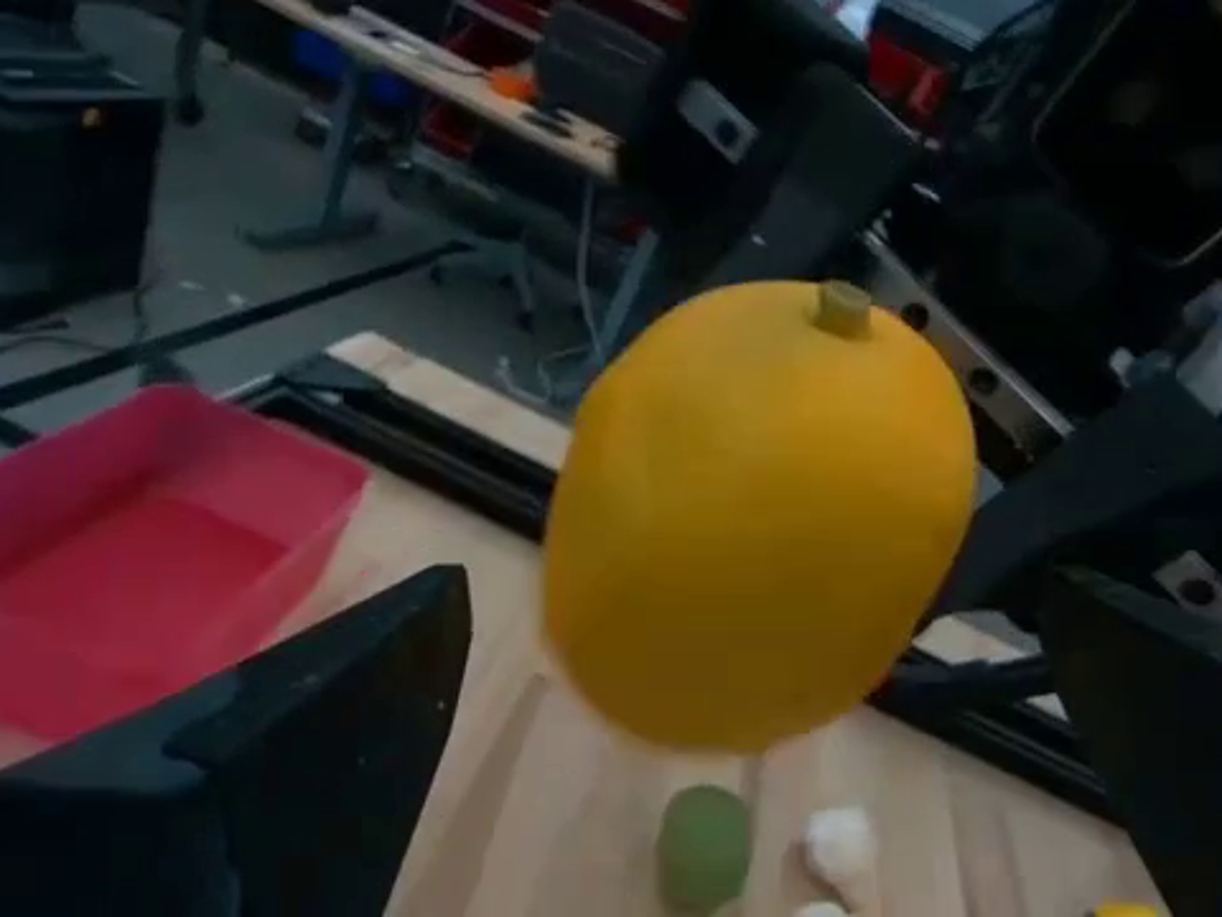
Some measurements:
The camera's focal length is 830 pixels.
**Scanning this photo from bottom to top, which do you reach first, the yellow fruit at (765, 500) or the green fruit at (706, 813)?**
the green fruit

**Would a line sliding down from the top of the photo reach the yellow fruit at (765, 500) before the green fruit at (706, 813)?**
yes

